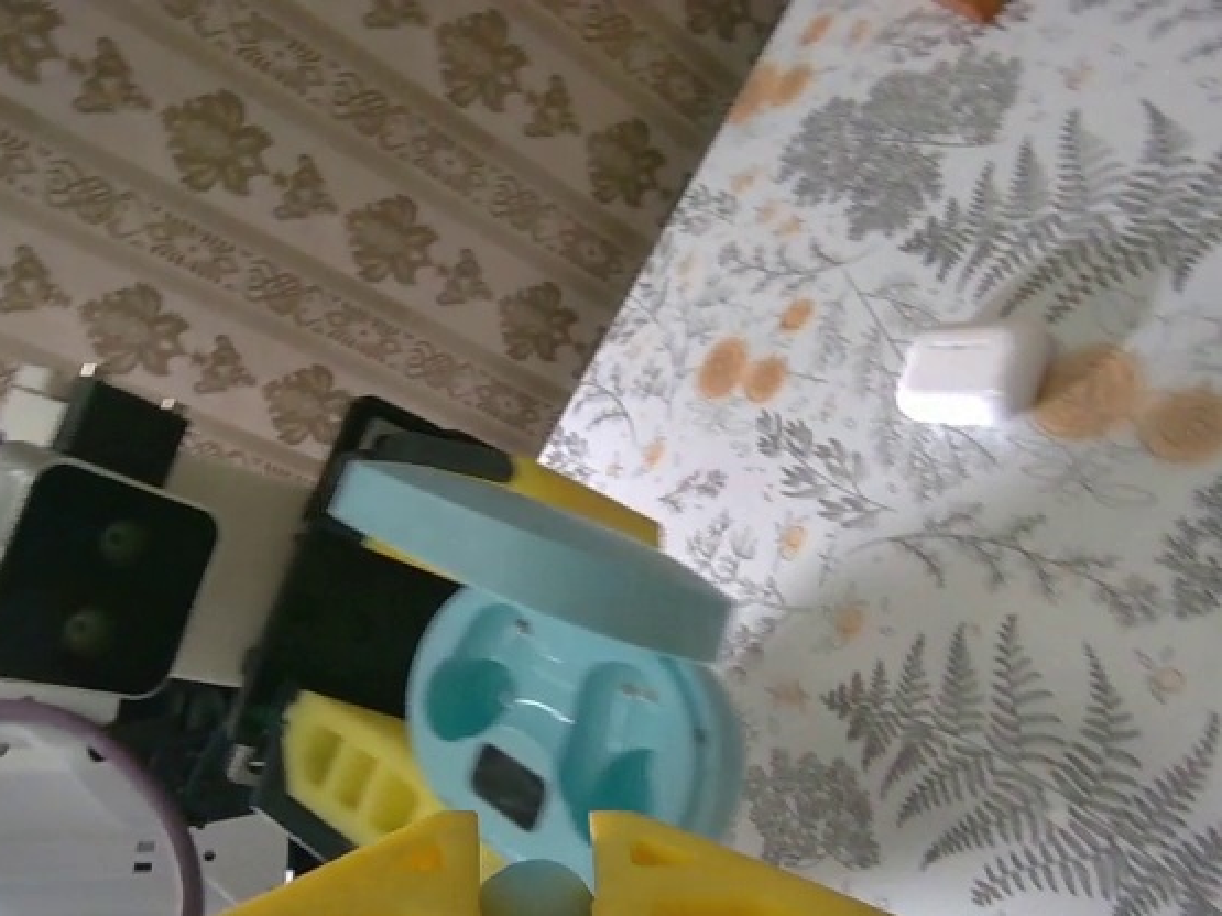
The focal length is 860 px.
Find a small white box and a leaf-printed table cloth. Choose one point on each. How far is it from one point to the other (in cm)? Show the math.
Small white box: pixel (969, 375), depth ≈ 35.2 cm
Leaf-printed table cloth: pixel (974, 655), depth ≈ 33.4 cm
Offset across the image ≈ 11.3 cm
Depth offset = 35.2 - 33.4 = 1.8 cm
Straight-line distance = √(offset across the image² + depth offset²) = √(11.3² + 1.8²) = 11.4 cm
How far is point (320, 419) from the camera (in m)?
0.680
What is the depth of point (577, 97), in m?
0.648
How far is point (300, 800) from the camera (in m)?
0.167
